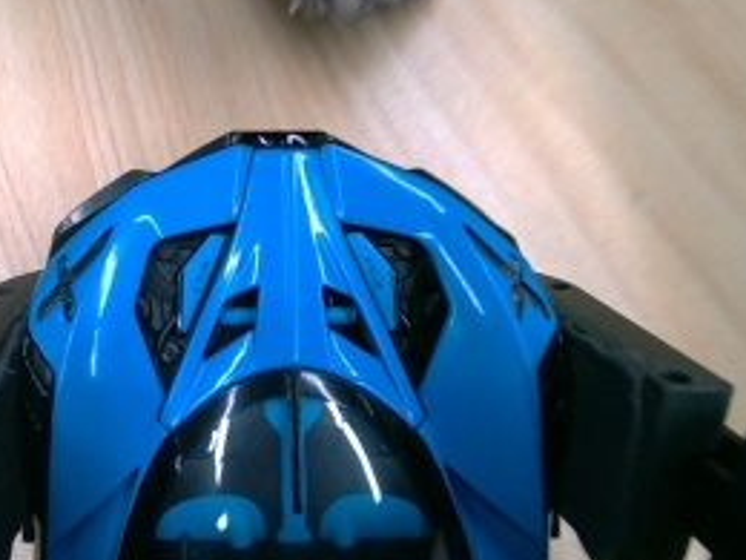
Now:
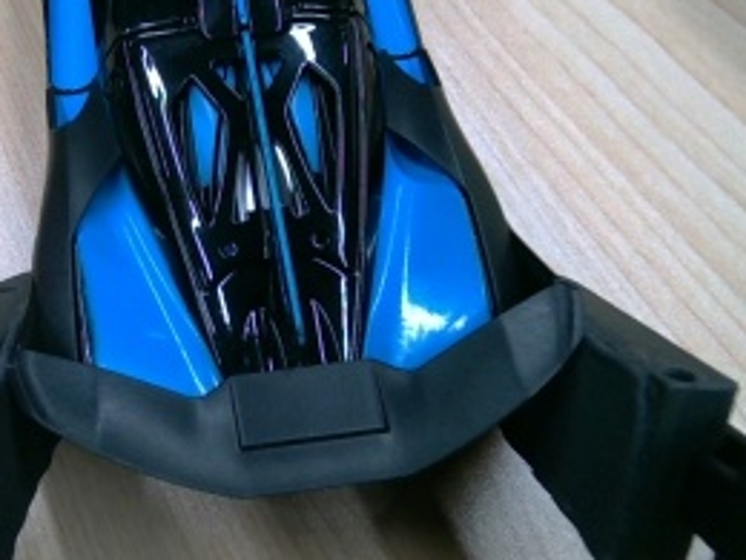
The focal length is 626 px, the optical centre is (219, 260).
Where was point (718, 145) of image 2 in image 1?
out of view
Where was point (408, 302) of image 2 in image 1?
out of view
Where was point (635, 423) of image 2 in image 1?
on the gripper
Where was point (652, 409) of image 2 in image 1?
on the gripper
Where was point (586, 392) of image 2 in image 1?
on the gripper
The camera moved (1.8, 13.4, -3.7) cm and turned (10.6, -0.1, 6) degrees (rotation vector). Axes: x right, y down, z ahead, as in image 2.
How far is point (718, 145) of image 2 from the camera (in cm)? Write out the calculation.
Same point in image 1: out of view, so can't triangulate
Depth by eye: about 12.3 cm
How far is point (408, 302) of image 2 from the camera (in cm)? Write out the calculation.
Same point in image 1: out of view, so can't triangulate
Depth by eye: about 7.4 cm
